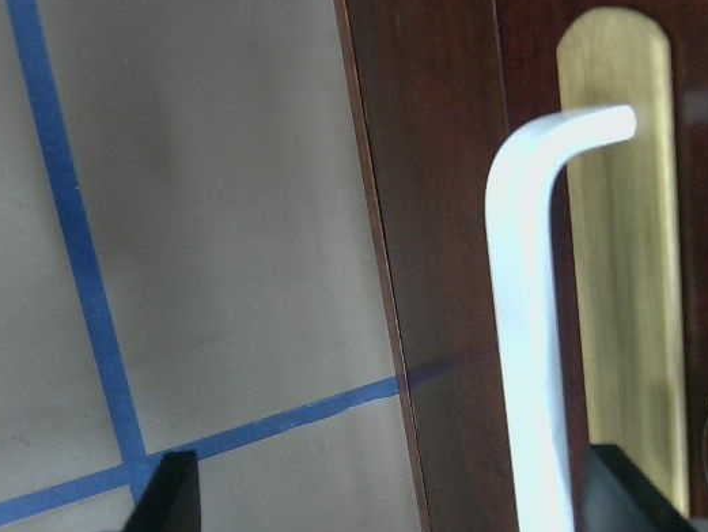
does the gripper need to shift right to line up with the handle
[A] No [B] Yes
[B]
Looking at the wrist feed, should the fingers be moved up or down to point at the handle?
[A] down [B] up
[B]
